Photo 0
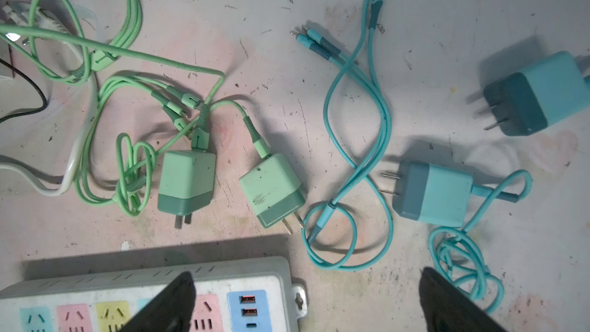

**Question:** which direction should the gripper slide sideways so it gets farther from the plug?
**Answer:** left

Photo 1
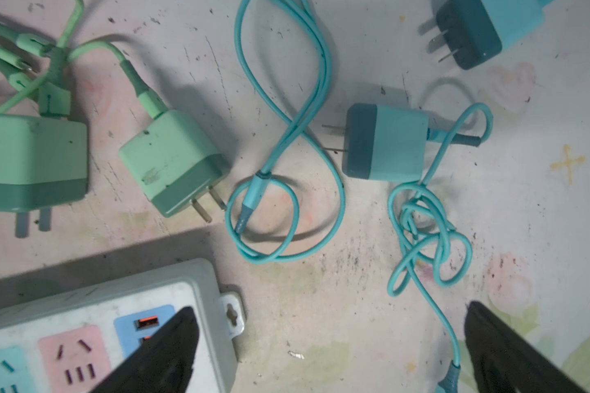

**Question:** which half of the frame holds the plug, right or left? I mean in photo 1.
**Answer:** left

